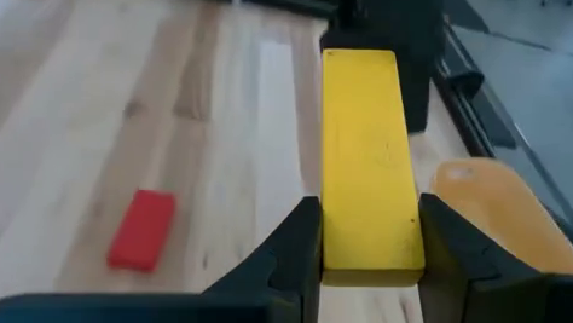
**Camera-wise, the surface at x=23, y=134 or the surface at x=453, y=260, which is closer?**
The surface at x=453, y=260

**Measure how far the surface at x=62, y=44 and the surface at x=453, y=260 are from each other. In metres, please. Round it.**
~0.49m

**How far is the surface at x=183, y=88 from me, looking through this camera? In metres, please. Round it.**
~0.45m

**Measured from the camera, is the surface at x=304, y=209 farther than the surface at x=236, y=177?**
No

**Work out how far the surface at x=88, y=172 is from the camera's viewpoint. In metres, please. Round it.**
~0.34m

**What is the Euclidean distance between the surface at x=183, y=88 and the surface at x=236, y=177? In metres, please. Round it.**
~0.14m

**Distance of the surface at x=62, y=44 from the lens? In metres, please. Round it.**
~0.45m

